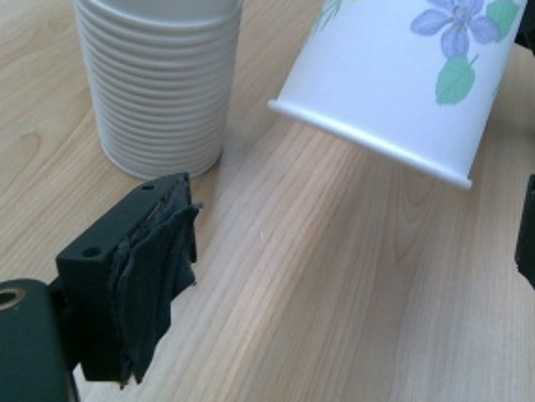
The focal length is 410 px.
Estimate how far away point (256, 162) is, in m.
0.261
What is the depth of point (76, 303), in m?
0.065
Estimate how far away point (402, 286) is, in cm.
23.5
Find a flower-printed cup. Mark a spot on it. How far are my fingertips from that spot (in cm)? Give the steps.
Where the fingertips would meet: pixel (351, 196), depth: about 11.2 cm
Flower-printed cup: pixel (397, 72), depth: about 10.4 cm
Forward = object depth - fingertip depth = 10.4 - 11.2 = -0.8 cm
Right of the fingertips: about 1.1 cm
Down from the fingertips: about -3.2 cm
Total distance = sqrt(forward^2 + right^2 + down^2) = sqrt((-0.8)^2 + 1.1^2 + (-3.2)^2) = 3.5 cm
